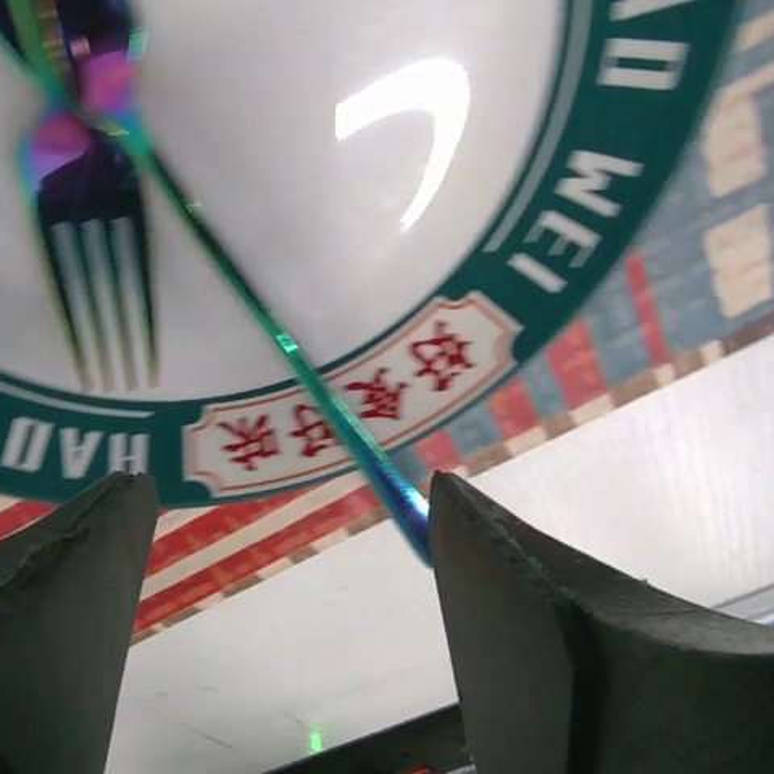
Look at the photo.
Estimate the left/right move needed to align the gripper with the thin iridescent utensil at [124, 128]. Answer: left by 3.0 cm
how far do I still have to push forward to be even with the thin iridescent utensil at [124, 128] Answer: 4.0 cm
